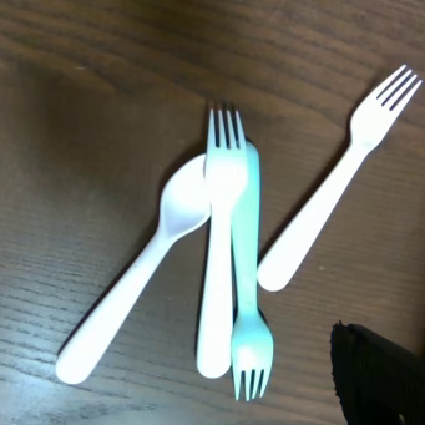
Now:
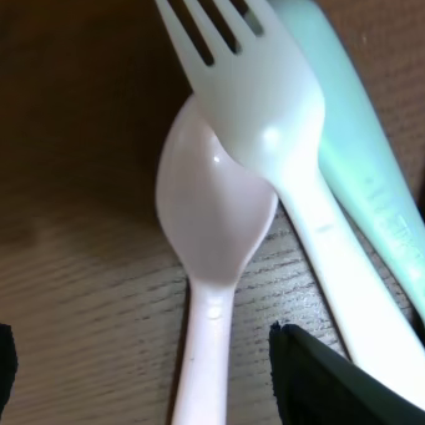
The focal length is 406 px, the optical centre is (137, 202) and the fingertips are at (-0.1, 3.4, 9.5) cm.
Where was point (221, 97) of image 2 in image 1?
[215, 160]
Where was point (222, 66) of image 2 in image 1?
[220, 150]
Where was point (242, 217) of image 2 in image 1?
[193, 213]
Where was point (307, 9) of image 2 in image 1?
[254, 151]
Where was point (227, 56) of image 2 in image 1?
[224, 148]
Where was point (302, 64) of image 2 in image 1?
[245, 167]
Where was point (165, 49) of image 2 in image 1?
[203, 134]
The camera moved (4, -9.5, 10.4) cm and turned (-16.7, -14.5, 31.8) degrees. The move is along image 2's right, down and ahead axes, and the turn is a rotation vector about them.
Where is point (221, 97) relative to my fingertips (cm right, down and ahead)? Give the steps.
Same point in image 1: (215, 160)
Lens distortion: small
With the camera's turn undone = (215, 160) rotated by (16.7, 14.5, -31.8) degrees = (260, -44)
Disparity in y = -44 - 97 = -141 px
Pixels from centre = -44 - 202 = -246 px
Depth = (focal length × move down - pixels from centre × move ahead) / disparity = (406 × (-9.5) - (-246) × 10.4) / (-141) = (-3857 - (-2558.4)) / (-141) = -1298.6 / (-141) = 9.2 cm
Right of the camera = (x - centre x) × depth / focal length = (221 - 137) × 9.2 / 406 = 1.9 cm
Down from the camera = (y - centre y) × depth / focal length = (97 - 202) × 9.2 / 406 = -2.4 cm
Offset = (right, down, depth) - fingertips = (1.9, -2.4, 9.2) - (-0.1, 3.4, 9.5) = (2.0, -5.8, -0.3) cm
If I closed now, would that point be between the fingertips? no
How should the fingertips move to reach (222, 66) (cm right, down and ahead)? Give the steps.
Same point in image 1: (220, 150)
Lens distortion: small
With the camera's turn undone = (220, 150) rotated by (16.7, 14.5, -31.8) degrees = (260, -59)
Disparity in y = -59 - 66 = -125 px
Pixels from centre = -59 - 202 = -261 px
Depth = (focal length × move down - pixels from centre × move ahead) / disparity = (406 × (-9.5) - (-261) × 10.4) / (-125) = (-3857 - (-2714.4)) / (-125) = -1142.6 / (-125) = 9.1 cm
Right of the camera = (x - centre x) × depth / focal length = (222 - 137) × 9.1 / 406 = 1.9 cm
Down from the camera = (y - centre y) × depth / focal length = (66 - 202) × 9.1 / 406 = -3.0 cm
Offset = (right, down, depth) - fingertips = (1.9, -3.0, 9.1) - (-0.1, 3.4, 9.5) = (2.0, -6.4, -0.4) cm
If I closed now, would that point be between the fingertips? no
